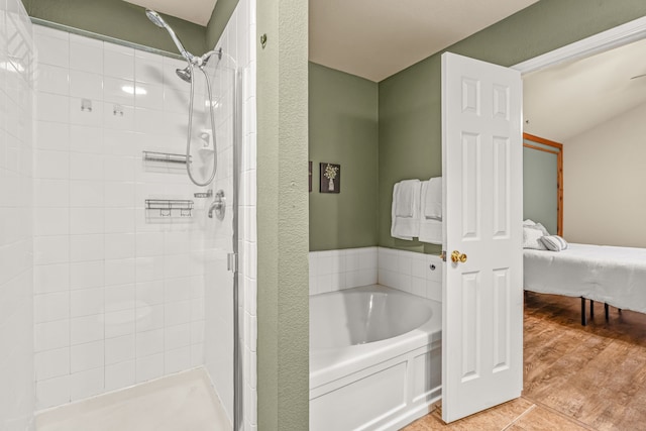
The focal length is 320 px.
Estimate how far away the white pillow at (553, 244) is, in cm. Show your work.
Endpoints: (541, 243), (567, 243)
Real size ≈ 31.6 cm
Size in the image = 567 - 541 = 26 px
Depth = focal length * real size / size in the image = 320 * 31.6 / 26 = 388.9 cm
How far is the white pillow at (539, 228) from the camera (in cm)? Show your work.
Endpoints: (525, 224), (549, 235)
Real size ≈ 35.3 cm
Size in the image = sqrt((549 - 525)^2 + (235 - 224)^2) = 26 px
Depth = focal length * real size / size in the image = 320 * 35.3 / 26 = 434.5 cm
